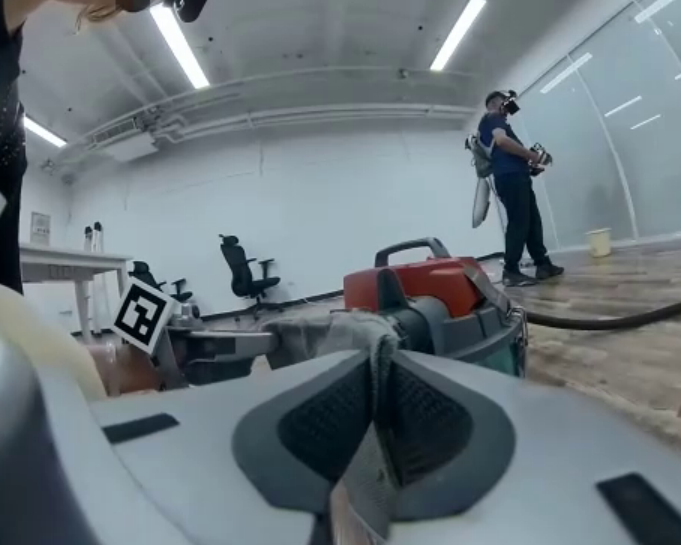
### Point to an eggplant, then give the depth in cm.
No eggplant visible.

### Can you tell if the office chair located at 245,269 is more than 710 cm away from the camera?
No.

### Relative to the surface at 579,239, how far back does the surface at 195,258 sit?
About 148 cm.

